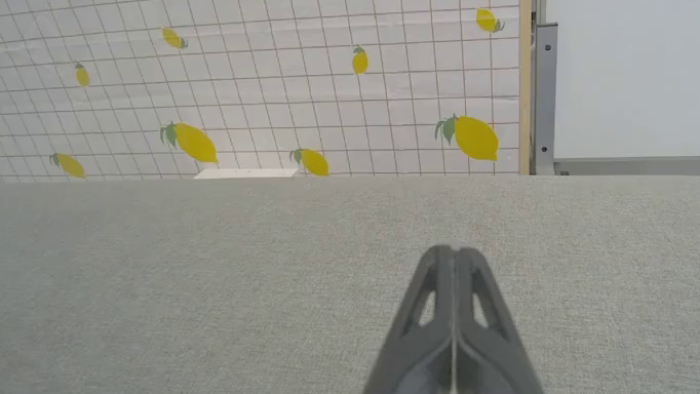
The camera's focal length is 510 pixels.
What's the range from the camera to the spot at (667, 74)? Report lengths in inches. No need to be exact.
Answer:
Estimated at 37 inches.
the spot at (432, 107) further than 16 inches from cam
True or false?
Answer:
True
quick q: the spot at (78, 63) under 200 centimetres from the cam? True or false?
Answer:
True
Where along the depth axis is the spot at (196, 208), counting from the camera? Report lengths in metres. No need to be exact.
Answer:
The camera is 0.46 metres from the spot at (196, 208).
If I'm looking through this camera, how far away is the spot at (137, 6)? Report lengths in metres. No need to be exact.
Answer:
Maybe 1.02 metres.
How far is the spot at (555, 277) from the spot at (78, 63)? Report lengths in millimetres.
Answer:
They're about 1108 millimetres apart.
